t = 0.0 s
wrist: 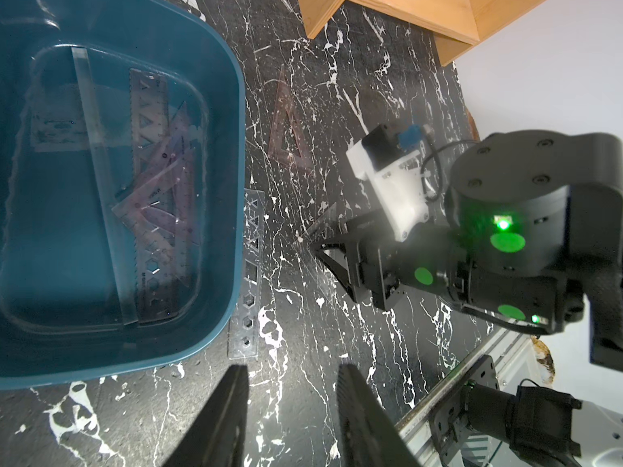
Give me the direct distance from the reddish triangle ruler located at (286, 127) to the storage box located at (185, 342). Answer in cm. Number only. 24.4
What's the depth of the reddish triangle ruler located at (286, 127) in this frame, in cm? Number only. 32.7
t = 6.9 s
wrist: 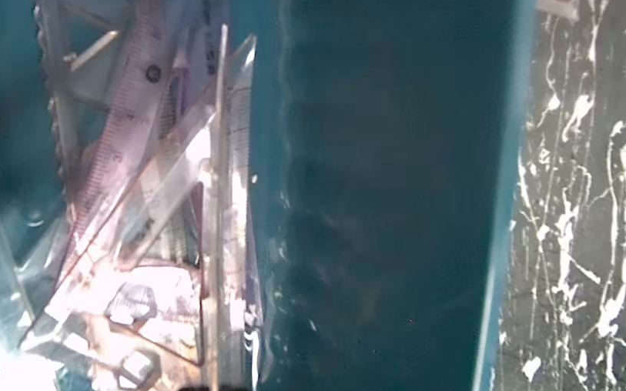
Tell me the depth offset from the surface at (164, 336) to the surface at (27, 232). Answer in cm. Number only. -2.5
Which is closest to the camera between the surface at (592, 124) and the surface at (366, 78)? surface at (366, 78)
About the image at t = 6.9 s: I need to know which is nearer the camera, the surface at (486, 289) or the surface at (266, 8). surface at (486, 289)
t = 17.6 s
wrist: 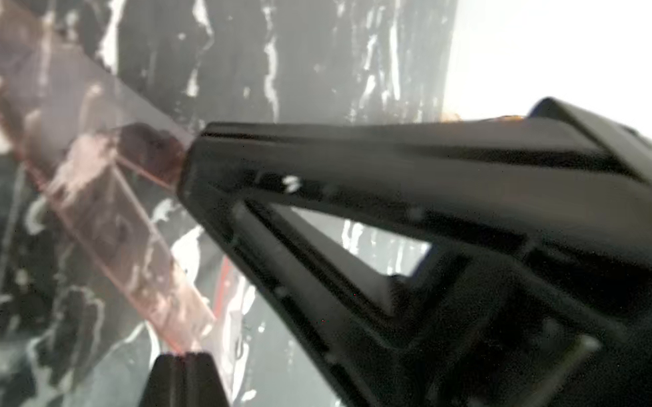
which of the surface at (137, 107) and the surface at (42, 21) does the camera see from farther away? surface at (137, 107)
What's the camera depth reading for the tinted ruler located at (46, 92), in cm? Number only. 6.5
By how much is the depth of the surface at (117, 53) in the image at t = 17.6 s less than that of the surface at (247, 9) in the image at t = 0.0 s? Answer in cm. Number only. 23.5
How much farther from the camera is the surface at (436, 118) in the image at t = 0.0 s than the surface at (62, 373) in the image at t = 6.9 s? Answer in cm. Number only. 40.4
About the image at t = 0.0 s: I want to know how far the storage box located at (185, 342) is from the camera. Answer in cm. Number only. 18.8
